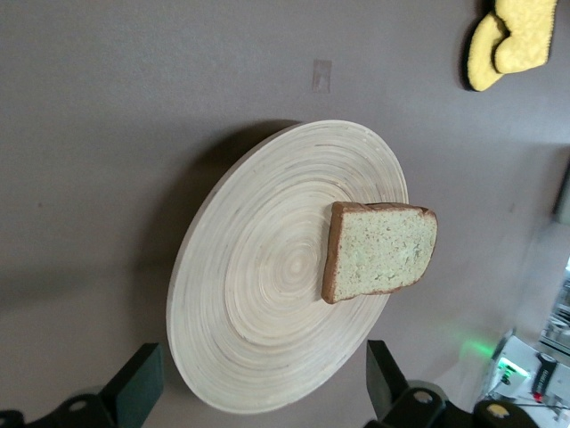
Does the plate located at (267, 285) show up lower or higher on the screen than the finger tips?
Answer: Higher.
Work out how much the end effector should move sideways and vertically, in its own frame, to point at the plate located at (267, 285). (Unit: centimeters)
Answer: left: 1.0, down: 2.1
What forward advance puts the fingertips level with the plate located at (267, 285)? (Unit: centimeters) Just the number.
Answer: 18.0
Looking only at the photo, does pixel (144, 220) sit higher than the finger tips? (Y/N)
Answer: Y.
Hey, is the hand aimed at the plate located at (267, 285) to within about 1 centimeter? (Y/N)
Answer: N.
